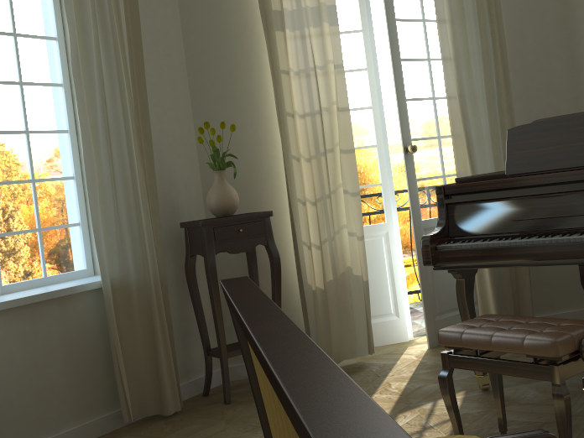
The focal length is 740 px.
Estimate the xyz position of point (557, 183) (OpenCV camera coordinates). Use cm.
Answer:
(133, -18, 373)

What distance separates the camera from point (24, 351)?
3.90 meters

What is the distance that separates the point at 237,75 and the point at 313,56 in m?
0.54

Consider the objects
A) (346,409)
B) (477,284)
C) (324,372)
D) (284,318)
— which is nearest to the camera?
(346,409)

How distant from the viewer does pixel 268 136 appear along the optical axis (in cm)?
512

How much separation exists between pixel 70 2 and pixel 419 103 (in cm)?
256

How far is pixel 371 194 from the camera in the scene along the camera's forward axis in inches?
219

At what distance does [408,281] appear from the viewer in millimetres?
12795

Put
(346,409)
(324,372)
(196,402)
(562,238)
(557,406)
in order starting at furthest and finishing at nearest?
(196,402) > (562,238) > (557,406) > (324,372) > (346,409)

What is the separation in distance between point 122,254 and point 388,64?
922 centimetres

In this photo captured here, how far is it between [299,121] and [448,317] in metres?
1.80

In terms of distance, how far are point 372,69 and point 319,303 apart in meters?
1.81

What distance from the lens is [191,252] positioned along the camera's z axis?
469cm

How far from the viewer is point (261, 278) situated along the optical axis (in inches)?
202

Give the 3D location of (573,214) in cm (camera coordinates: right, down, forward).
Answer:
(136, -2, 361)

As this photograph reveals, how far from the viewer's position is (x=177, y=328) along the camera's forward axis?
478cm

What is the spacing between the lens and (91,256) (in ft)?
15.3

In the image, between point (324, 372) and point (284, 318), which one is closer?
point (324, 372)

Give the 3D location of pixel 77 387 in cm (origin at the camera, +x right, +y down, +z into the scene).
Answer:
(-118, 93, 415)

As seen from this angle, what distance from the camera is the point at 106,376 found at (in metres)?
4.31

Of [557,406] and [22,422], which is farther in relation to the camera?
[22,422]

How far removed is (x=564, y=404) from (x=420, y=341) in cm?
278

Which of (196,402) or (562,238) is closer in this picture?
(562,238)
